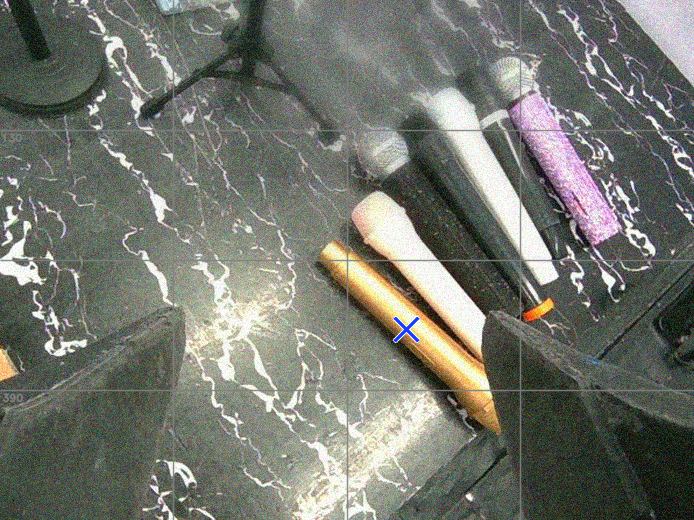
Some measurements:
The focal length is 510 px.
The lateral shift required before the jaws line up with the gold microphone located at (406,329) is 0.064 m to the right.
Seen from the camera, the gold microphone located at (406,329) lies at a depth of 0.458 m.
